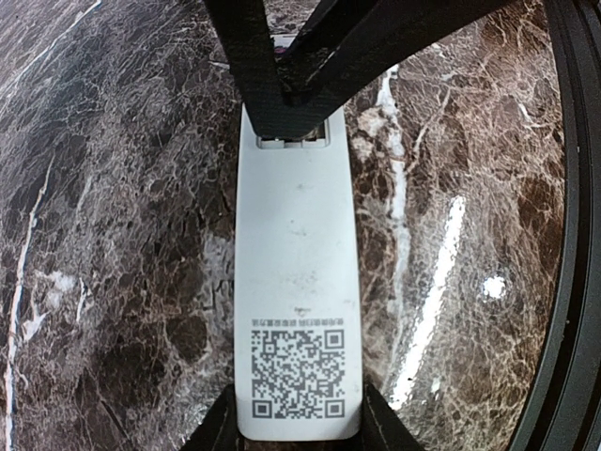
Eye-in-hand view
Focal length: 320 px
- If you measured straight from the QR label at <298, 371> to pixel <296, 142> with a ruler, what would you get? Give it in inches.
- 2.7 inches.
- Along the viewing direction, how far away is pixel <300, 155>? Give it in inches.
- 3.9 inches.
